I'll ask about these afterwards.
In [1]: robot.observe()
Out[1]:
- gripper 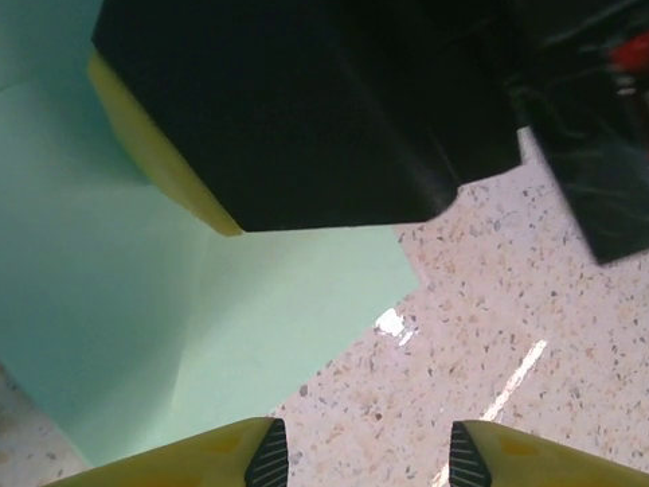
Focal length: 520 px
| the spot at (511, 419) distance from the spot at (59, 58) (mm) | 172 |
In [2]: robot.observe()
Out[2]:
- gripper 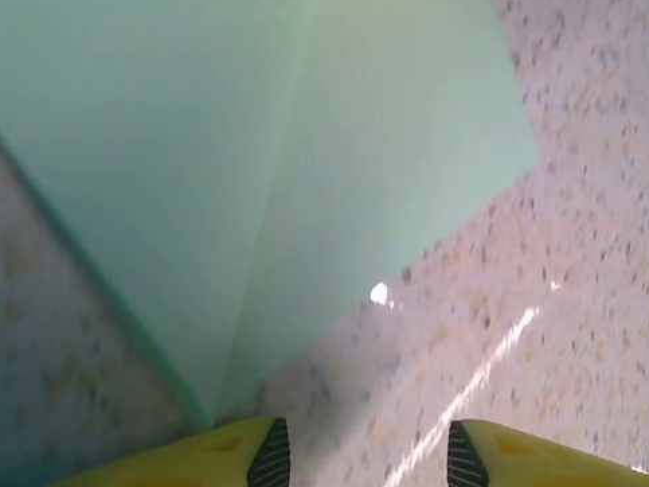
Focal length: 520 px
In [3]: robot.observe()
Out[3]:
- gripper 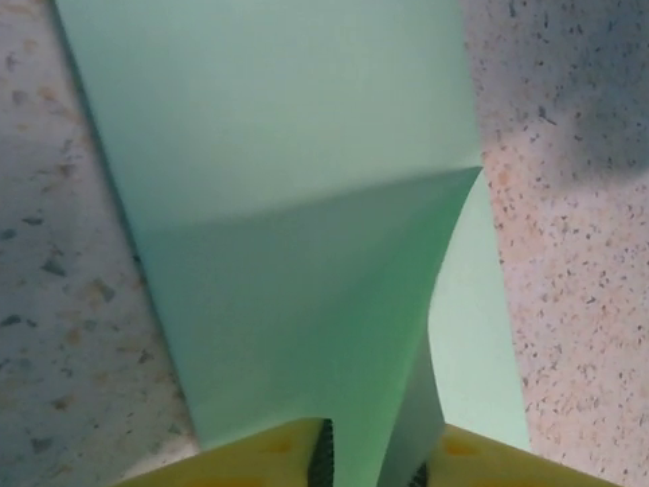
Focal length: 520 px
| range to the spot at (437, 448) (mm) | 75 |
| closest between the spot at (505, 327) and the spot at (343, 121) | spot at (343, 121) |
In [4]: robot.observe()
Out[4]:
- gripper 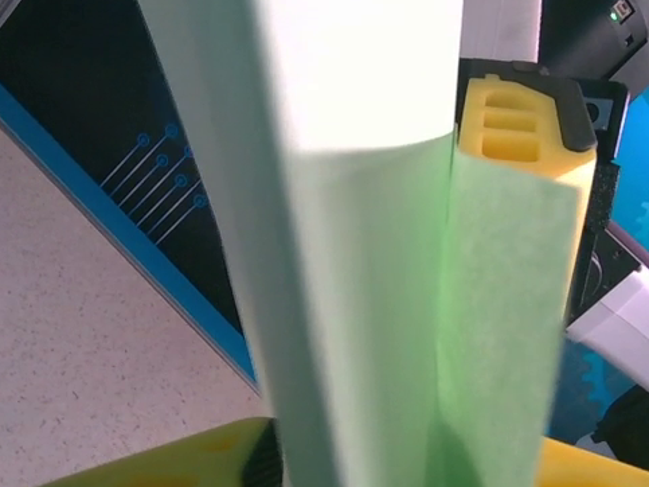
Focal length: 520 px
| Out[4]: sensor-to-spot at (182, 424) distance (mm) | 562 |
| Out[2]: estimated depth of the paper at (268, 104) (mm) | 89 |
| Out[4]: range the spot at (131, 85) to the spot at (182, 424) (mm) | 448 |
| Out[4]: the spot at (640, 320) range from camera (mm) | 274 |
